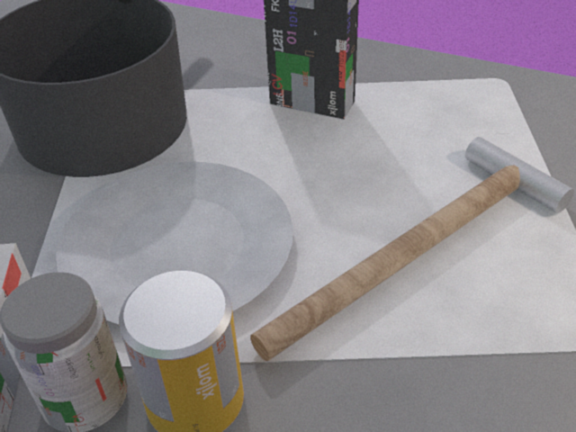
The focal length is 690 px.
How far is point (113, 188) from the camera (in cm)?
69.3
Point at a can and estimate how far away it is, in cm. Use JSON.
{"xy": [184, 352], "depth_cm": 43.0}
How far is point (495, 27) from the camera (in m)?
2.162
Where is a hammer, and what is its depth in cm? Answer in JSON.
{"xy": [414, 244], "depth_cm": 60.9}
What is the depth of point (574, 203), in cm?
67.6
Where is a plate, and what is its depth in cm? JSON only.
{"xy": [177, 231], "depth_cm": 65.8}
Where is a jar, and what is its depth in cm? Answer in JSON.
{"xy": [64, 351], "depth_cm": 44.9}
